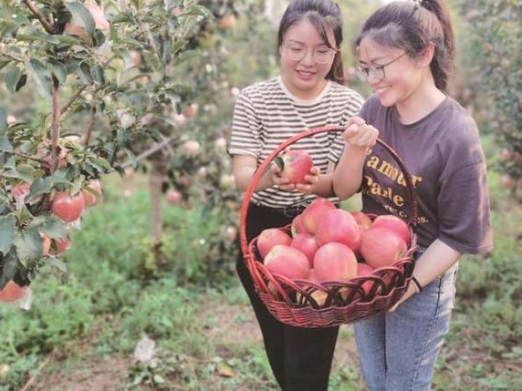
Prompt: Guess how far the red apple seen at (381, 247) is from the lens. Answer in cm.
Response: 175.3 centimeters

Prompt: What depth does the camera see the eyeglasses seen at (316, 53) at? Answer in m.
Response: 2.055 meters

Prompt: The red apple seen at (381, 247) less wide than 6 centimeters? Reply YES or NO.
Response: NO

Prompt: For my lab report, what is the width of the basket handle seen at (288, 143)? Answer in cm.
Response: 35.9 centimeters

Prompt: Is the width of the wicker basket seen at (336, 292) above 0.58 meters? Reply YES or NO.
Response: NO

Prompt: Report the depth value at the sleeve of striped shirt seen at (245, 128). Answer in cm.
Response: 217.0 centimeters

